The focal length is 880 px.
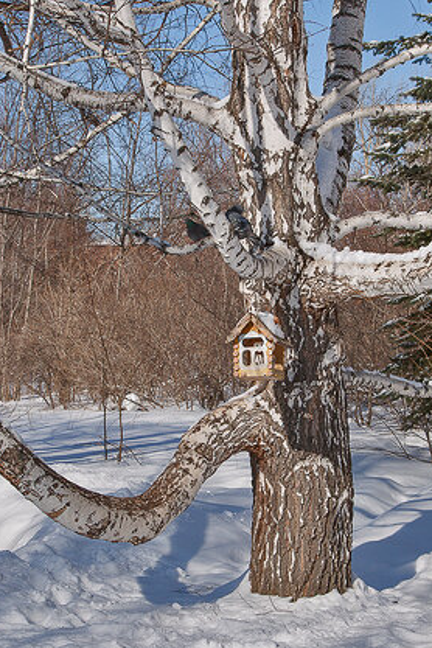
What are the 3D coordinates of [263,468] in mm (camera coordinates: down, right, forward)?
(838, 276, 5114)

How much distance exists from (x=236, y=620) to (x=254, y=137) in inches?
106

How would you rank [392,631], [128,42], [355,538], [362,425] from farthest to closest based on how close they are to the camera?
[362,425] → [355,538] → [392,631] → [128,42]

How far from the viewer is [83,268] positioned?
16659 millimetres

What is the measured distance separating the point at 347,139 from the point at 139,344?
10996mm

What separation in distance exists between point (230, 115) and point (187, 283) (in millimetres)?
11681

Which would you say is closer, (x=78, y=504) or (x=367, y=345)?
(x=78, y=504)

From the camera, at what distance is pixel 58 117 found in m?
5.40

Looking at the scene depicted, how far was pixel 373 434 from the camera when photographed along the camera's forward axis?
14.2m

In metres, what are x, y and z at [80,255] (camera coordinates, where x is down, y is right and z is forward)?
(-1.55, -3.08, 20.13)

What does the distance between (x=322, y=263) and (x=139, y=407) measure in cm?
1159

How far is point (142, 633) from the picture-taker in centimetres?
469

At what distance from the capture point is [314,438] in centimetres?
510

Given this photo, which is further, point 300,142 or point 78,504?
point 300,142

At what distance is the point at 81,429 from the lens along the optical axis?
14033 mm

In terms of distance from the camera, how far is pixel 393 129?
11.0 metres

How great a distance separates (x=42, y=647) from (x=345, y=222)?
9.40 feet

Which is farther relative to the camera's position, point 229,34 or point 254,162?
point 254,162

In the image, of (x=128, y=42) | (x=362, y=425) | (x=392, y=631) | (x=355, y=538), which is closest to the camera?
(x=128, y=42)

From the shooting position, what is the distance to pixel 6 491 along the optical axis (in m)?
7.43

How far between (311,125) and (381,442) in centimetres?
950

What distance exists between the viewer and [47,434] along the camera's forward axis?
13690mm

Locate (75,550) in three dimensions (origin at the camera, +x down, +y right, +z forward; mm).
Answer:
(1614, -999, 6318)
